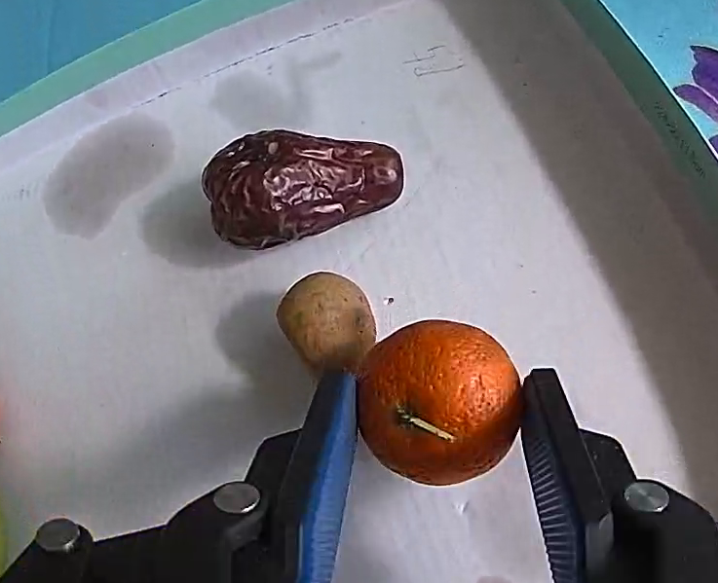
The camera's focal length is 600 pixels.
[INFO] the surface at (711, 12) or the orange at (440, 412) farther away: surface at (711, 12)
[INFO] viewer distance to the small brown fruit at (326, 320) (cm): 14.4
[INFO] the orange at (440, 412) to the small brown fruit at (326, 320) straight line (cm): 4.2
